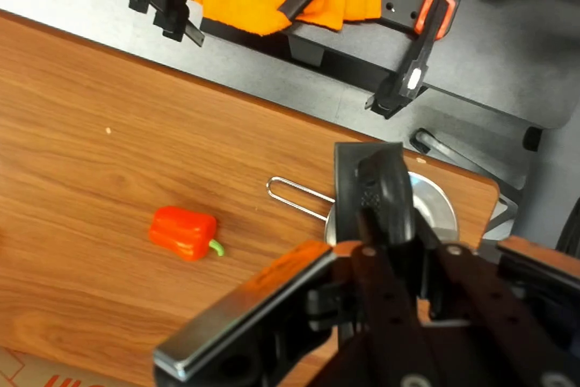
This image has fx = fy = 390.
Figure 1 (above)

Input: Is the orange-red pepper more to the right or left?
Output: Left
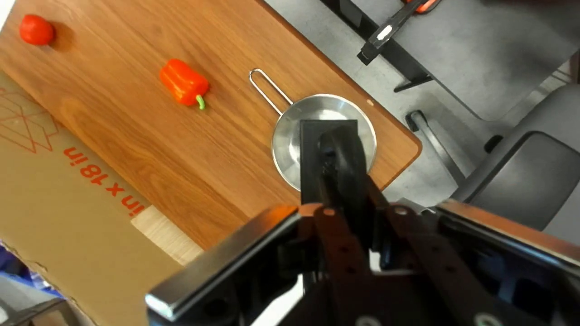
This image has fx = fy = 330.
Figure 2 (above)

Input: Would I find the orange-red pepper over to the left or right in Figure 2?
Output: Left
